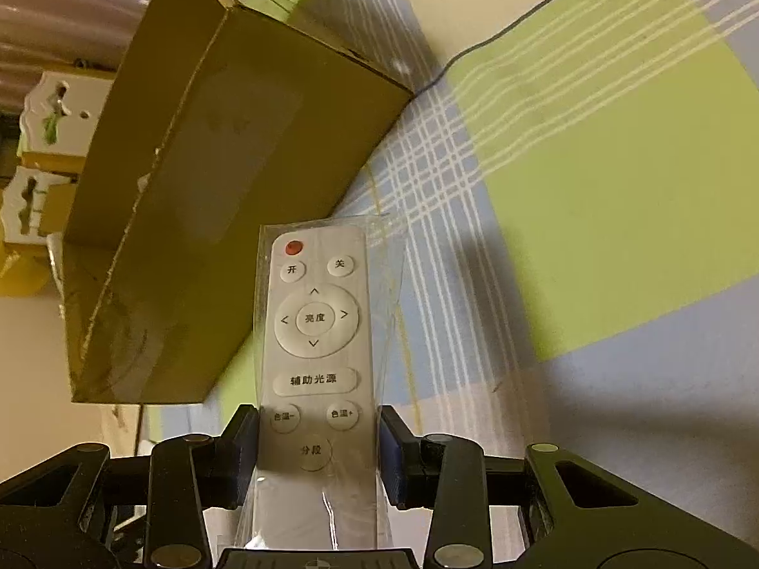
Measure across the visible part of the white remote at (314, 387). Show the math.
Actual size ~ 3.3 cm
Edge pixels: (261, 387), (372, 387)
Size in the image = 372 - 261 = 111 px
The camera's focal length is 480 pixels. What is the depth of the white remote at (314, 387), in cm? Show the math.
Depth = focal length * actual size / size in the image = 480 * 3.3 / 111 = 14.3 cm
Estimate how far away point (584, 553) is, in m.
0.051
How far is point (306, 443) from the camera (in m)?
0.135
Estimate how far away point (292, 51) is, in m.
0.220
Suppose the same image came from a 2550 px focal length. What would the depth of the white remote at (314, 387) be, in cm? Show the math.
Depth = focal length * actual size / size in the image = 2550 * 3.3 / 111 = 75.8 cm
